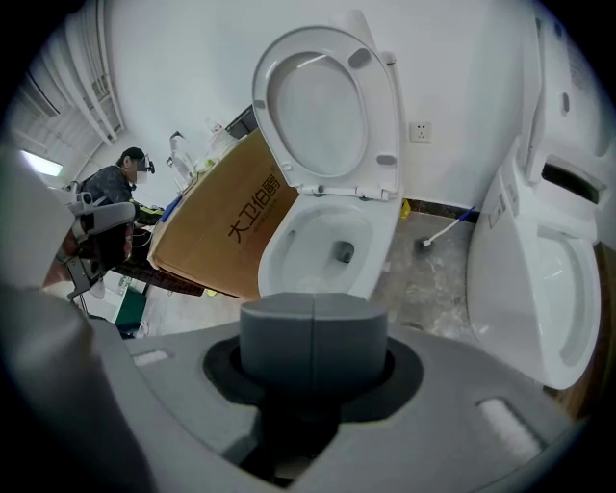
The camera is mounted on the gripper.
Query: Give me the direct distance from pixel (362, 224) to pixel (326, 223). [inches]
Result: 5.8
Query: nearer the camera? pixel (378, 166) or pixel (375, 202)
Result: pixel (378, 166)
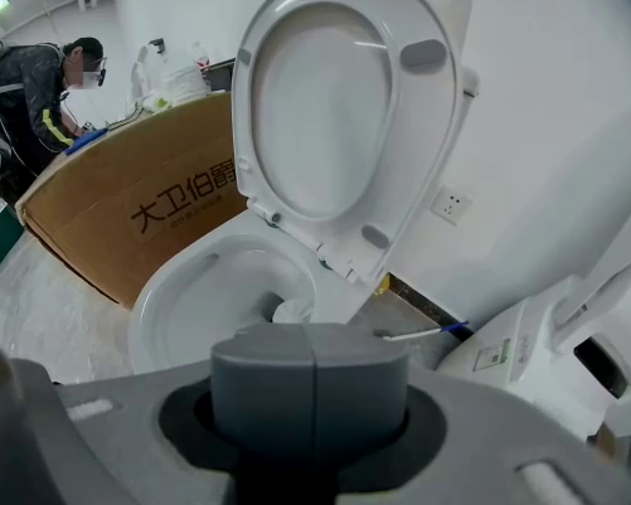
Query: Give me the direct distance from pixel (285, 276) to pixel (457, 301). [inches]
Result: 23.8
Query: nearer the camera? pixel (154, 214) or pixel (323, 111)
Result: pixel (323, 111)
